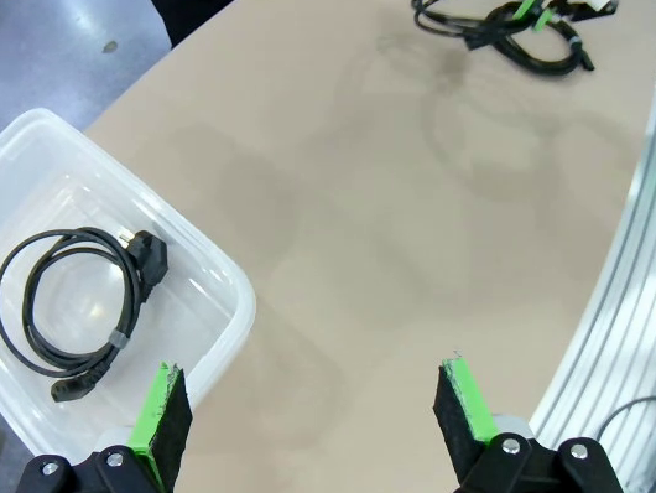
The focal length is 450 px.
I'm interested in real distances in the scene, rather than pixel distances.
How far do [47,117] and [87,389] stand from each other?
10.42 inches

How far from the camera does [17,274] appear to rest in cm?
41.5

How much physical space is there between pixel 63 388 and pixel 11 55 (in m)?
2.356

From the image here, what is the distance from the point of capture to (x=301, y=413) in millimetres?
377

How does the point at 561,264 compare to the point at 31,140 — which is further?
the point at 561,264

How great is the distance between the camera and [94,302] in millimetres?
409

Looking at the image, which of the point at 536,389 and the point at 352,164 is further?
the point at 352,164

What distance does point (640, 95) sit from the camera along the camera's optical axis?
0.531 metres

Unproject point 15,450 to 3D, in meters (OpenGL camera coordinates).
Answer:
(-1.050, -0.683, -1.137)

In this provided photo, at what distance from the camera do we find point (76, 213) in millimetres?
445

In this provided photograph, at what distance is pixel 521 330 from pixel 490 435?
1.117 ft

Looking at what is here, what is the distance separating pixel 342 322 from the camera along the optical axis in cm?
41.0

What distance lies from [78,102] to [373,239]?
1747 mm

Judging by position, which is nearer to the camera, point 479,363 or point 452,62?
point 479,363

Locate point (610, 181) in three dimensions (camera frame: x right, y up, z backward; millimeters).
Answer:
(348, 81, -472)

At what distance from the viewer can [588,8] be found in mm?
347

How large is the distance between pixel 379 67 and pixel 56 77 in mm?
1848

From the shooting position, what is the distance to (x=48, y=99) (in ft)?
5.447

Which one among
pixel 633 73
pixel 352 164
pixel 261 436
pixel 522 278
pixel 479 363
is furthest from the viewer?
pixel 633 73

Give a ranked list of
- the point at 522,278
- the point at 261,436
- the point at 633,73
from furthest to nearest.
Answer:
the point at 633,73 > the point at 522,278 > the point at 261,436

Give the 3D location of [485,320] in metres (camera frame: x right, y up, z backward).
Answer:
(0.152, -0.070, -0.410)

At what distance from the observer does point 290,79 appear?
1.712 feet

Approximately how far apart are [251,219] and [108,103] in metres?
1.557
